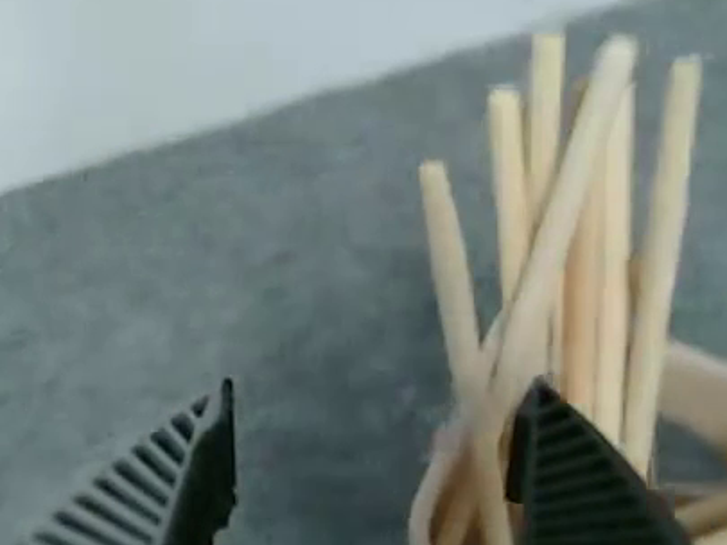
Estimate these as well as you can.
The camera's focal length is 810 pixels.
Prompt: Which is the more distant of point column 279, row 185 and point column 345, row 527?
Response: Point column 279, row 185.

Prompt: Which is the more distant of point column 67, row 373 and point column 266, row 33?
Response: Point column 266, row 33.

Prompt: Which is the more distant of point column 106, row 224 and point column 103, row 402?
Response: Point column 106, row 224.

Prompt: Looking at this photo, what's the depth of point column 38, row 384?
Response: 322 millimeters.

Prompt: Estimate how far point column 67, row 373 lies from point column 345, row 527 in the physical scene.
Response: 129 millimeters.

Prompt: Give the 3D distance separating point column 279, row 185 and point column 103, row 402.
Response: 143 millimeters.

Prompt: dist point column 106, row 224 to point column 38, row 384?
Response: 89 millimeters.

